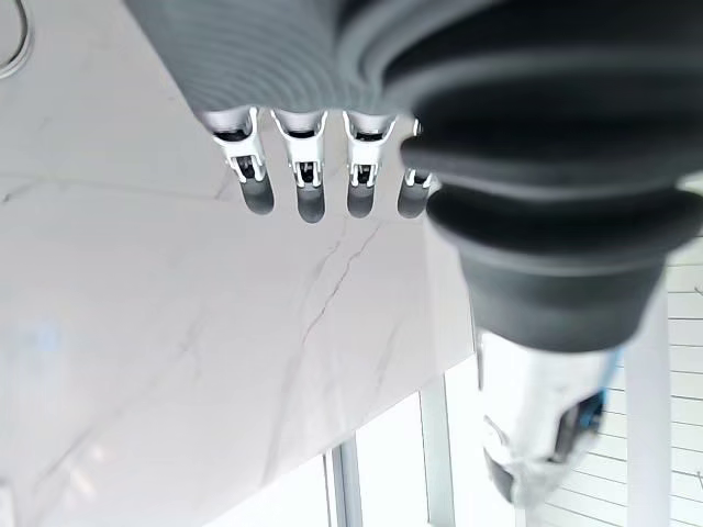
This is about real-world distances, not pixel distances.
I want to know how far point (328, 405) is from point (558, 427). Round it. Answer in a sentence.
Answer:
In the real scene, point (328, 405) and point (558, 427) are separated by 110 centimetres, point to point.
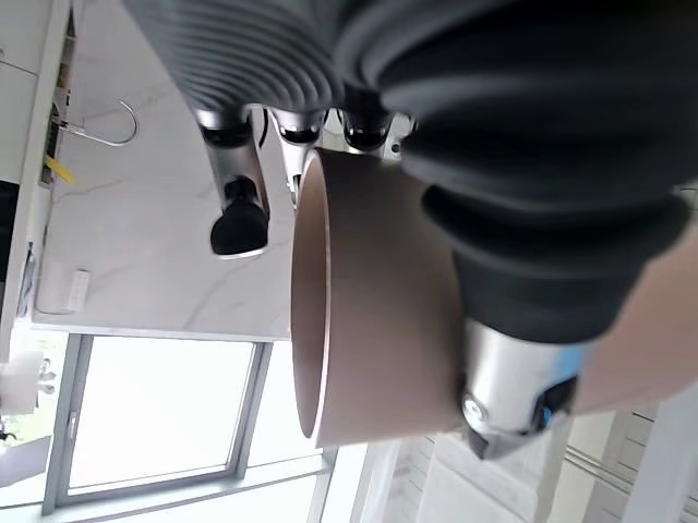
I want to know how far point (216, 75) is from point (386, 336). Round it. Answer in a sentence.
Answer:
In the real scene, point (216, 75) and point (386, 336) are separated by 7 centimetres, point to point.
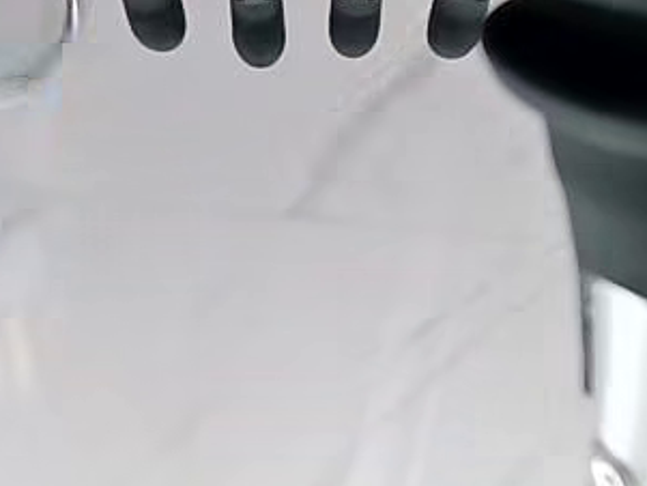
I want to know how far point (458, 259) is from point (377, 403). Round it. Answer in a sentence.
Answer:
In the real scene, point (458, 259) and point (377, 403) are separated by 30 centimetres, point to point.
